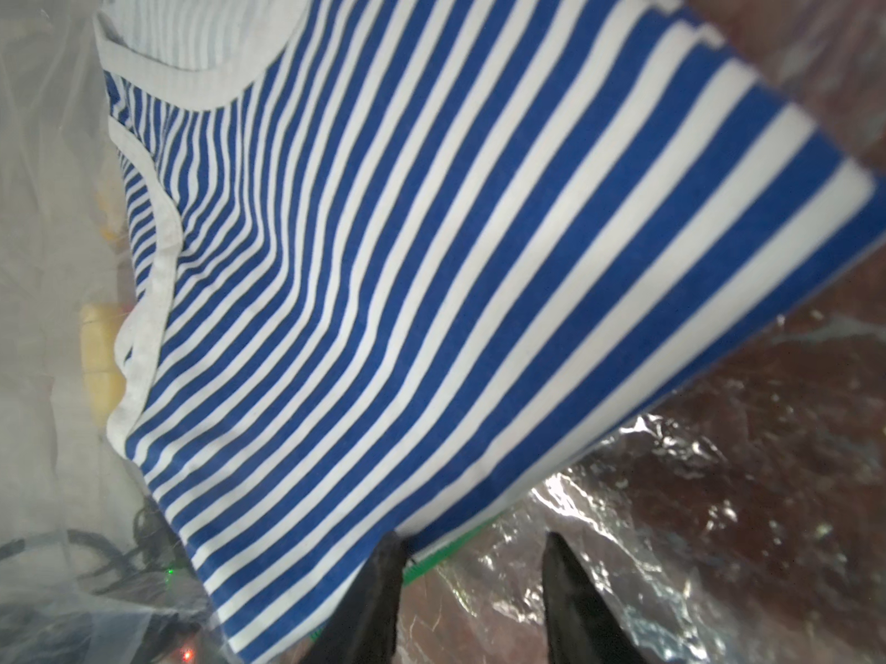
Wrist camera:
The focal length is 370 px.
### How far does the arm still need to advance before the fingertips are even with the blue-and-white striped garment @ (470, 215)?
~2.3 centimetres.

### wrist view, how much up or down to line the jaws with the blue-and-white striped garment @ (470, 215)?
Up: 7.3 centimetres.

